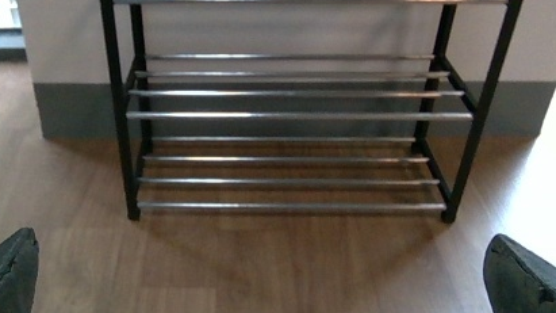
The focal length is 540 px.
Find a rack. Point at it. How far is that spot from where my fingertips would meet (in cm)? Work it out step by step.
Where the fingertips would meet: at (260, 248), depth ≈ 10.0 cm
Rack: at (237, 147), depth ≈ 98.4 cm
Ahead = object depth - fingertip depth = 98.4 - 10.0 = 88.4 cm
Right of the fingertips ≈ 2.7 cm
Down from the fingertips ≈ 1.4 cm
Total distance = sqrt(ahead^2 + right^2 + down^2) = sqrt(88.4^2 + 2.7^2 + 1.4^2) = 88.5 cm
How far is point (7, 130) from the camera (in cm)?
104.3
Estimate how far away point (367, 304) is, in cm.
69.5
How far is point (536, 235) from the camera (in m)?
0.794
